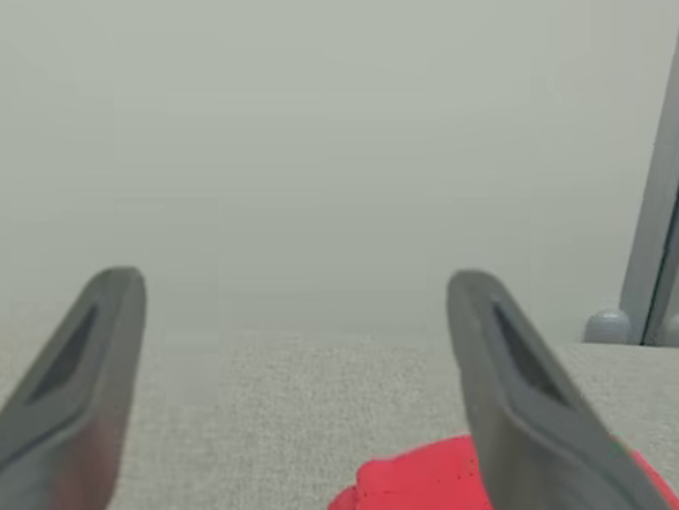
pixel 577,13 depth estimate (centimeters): 65
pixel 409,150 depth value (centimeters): 70
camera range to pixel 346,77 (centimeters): 67
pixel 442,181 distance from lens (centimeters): 71
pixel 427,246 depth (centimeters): 74
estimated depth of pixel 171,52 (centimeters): 67
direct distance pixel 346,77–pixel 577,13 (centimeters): 19
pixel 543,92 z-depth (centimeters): 67
